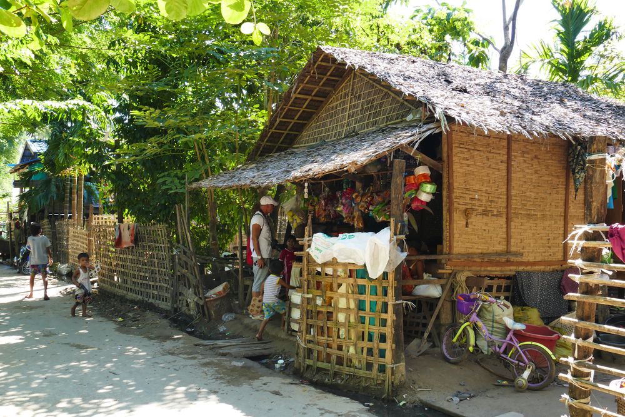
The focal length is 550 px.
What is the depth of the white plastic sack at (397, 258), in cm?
603.9
